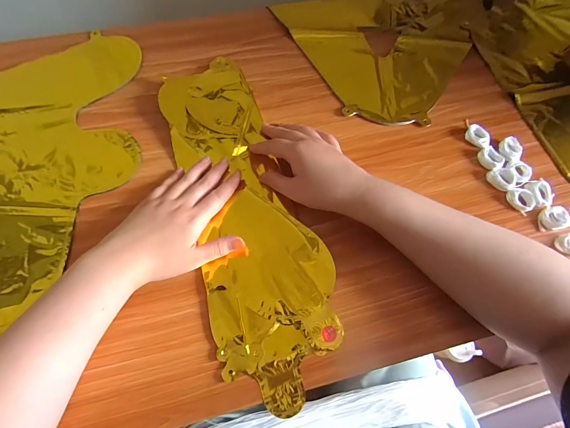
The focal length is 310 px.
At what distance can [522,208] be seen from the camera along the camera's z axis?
0.375m

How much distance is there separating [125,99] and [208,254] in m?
0.269

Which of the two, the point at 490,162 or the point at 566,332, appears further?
the point at 490,162

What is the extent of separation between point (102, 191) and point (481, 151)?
1.580ft

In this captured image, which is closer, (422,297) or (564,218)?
(422,297)

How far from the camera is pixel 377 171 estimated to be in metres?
0.393

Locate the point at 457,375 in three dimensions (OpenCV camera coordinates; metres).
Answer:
(0.480, 0.449, 0.850)

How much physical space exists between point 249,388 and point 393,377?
11.25 inches

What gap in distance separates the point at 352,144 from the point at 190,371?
32.6 cm

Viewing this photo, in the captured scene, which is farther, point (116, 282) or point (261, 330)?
point (261, 330)

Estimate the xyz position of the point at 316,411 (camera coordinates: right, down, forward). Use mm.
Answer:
(48, 298, 459)

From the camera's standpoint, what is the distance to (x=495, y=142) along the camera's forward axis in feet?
1.366

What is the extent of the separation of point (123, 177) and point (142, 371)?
22.3 cm

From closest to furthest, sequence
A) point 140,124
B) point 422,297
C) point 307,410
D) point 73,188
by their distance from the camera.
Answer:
point 422,297, point 73,188, point 140,124, point 307,410

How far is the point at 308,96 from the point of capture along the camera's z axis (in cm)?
43.3

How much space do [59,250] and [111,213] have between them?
6.5cm

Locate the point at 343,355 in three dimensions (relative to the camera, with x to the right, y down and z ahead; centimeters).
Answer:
(6.8, 16.6, 35.7)

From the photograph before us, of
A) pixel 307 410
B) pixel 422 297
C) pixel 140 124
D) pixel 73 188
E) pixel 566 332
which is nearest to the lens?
pixel 566 332

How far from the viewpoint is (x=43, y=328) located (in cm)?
24.8

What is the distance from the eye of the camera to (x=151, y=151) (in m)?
0.392

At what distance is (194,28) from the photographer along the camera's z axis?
0.482 m

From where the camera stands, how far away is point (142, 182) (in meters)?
0.379

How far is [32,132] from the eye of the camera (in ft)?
1.288
